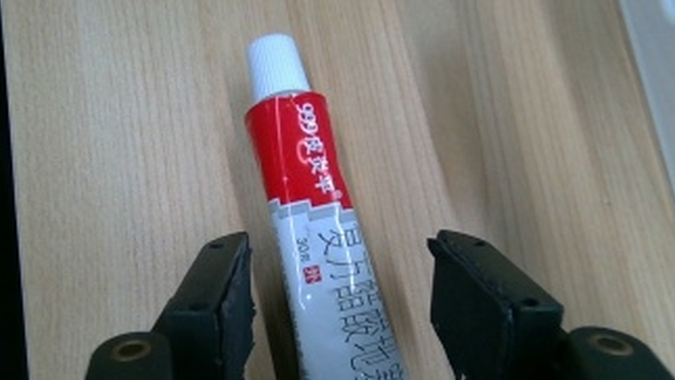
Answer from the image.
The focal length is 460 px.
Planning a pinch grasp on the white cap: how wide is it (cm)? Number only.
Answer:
1.2
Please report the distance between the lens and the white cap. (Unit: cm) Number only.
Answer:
11.1
